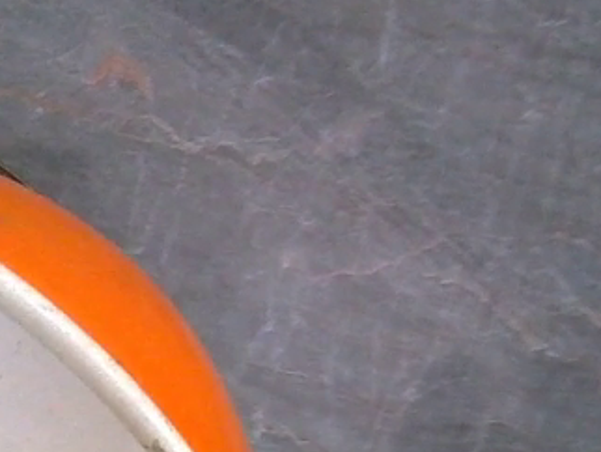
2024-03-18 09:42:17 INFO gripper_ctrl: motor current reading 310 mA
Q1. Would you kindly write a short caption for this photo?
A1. A rounded orange object with a pale rim rests on a veined grey surface.

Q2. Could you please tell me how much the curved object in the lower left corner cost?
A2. Sorry, I can't tell its price.

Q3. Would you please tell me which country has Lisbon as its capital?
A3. Lisbon is the capital of Portugal.

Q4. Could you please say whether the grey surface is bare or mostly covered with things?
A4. The grey surface is mostly bare in this view.

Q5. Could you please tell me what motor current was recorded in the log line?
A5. The recorded motor current was 310 mA.

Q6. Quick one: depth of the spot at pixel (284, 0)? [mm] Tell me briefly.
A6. The spot at pixel (284, 0) sits about 241 mm away.

